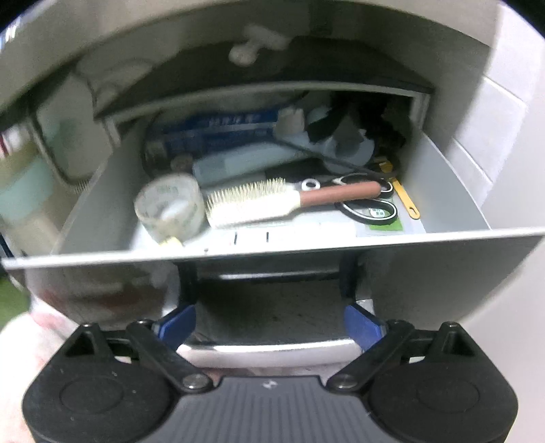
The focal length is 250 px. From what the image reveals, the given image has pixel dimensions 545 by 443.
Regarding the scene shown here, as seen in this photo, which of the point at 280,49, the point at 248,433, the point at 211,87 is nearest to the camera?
the point at 248,433

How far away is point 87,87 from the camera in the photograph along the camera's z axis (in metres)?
0.50

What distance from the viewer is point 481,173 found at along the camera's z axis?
0.666ft

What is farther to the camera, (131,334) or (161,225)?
(161,225)

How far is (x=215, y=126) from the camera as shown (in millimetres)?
335

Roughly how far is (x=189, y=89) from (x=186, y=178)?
115 mm

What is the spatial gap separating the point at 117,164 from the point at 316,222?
0.893 feet

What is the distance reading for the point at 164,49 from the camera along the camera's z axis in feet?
1.52

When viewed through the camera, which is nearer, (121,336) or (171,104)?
(121,336)

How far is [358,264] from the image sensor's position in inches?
4.61

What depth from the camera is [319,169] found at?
0.33 meters

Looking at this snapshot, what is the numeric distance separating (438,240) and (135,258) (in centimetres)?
13.9

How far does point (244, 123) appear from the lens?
1.083 ft

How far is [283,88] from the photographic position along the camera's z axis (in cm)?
25.1

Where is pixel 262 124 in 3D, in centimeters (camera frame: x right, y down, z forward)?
(-1.1, -17.2, 32.7)

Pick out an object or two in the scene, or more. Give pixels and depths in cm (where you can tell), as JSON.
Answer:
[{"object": "chrome drawer handle", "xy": [269, 348], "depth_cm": 12.8}, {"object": "grey drawer", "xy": [443, 235]}, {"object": "brown handle", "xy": [339, 194], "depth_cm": 29.3}, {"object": "blue box", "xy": [221, 131], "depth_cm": 33.7}]

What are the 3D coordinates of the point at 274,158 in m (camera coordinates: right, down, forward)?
(0.006, -0.120, 0.331)

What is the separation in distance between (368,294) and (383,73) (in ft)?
1.03
